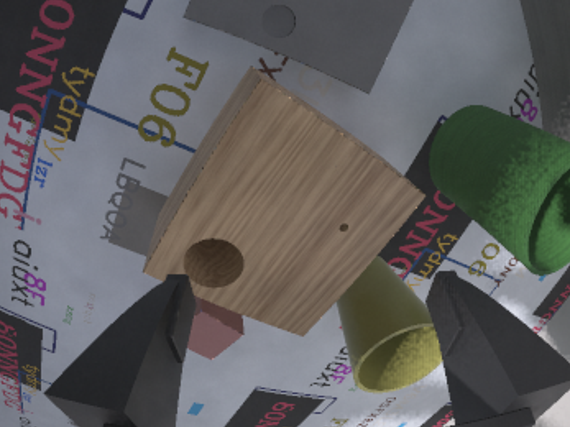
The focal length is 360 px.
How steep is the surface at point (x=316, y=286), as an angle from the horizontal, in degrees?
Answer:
around 0°
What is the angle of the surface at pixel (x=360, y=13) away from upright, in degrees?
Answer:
around 90°
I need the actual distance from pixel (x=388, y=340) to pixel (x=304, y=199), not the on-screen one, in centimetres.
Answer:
around 14.8 cm
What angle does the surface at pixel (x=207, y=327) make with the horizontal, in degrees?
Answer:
around 1°
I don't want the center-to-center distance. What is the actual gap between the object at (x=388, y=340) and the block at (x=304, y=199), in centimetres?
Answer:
around 2.5 cm
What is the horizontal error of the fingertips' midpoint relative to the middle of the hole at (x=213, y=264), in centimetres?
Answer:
around 4.3 cm
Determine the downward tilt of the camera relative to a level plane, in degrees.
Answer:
around 60°
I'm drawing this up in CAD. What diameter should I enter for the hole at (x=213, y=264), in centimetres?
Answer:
around 3.0 cm
